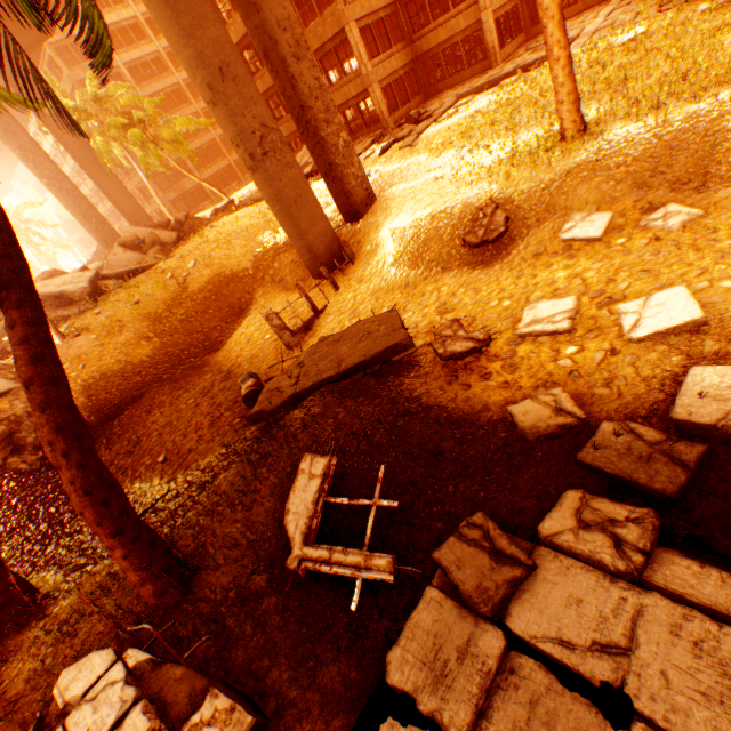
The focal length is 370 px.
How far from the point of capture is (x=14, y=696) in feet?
13.5

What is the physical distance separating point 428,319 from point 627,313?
3906 millimetres

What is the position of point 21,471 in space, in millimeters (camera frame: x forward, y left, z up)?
(10148, 9562, -2934)

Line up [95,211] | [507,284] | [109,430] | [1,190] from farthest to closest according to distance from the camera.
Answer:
1. [1,190]
2. [95,211]
3. [109,430]
4. [507,284]

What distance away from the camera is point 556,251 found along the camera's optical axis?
324 inches

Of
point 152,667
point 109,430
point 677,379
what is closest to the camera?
point 152,667

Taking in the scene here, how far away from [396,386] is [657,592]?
179 inches

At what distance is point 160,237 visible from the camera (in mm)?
22219

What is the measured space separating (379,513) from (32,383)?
13.8ft

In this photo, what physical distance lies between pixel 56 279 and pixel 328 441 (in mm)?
18571

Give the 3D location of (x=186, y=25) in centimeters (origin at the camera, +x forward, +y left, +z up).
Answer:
(996, 487, 926)

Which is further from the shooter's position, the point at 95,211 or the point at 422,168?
the point at 95,211

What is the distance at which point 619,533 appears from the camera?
3.24 meters

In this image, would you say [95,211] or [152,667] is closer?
[152,667]

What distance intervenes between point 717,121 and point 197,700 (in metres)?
12.7

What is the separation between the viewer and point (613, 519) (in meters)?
3.38

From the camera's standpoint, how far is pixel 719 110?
7.70 meters

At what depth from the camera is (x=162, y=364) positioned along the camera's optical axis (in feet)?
47.1

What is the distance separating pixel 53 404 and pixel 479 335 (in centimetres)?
617

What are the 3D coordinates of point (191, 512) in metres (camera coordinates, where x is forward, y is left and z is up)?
(6.35, 3.03, -2.55)

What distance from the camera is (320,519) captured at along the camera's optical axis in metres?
4.65

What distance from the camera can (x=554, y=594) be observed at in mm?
3070

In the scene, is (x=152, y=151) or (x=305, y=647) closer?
(x=305, y=647)
